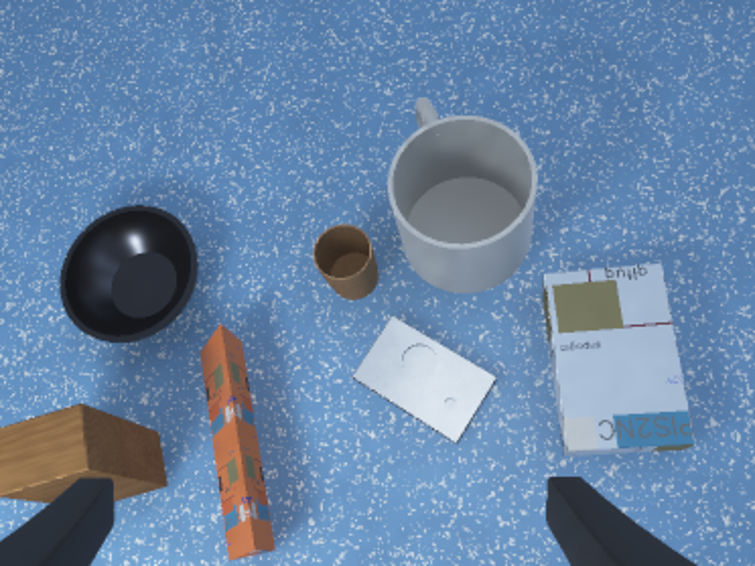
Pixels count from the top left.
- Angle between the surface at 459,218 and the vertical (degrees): 90
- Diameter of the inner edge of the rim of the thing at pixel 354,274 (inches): 1.4
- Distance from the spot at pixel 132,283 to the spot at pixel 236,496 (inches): 7.1
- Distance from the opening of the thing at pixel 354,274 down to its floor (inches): 1.7
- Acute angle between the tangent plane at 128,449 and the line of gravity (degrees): 0
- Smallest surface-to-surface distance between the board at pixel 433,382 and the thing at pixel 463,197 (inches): 1.3
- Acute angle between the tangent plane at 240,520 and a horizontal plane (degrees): 54
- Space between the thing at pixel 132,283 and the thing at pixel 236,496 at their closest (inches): 1.0
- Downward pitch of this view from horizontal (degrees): 69
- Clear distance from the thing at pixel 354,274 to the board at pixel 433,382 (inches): 1.0
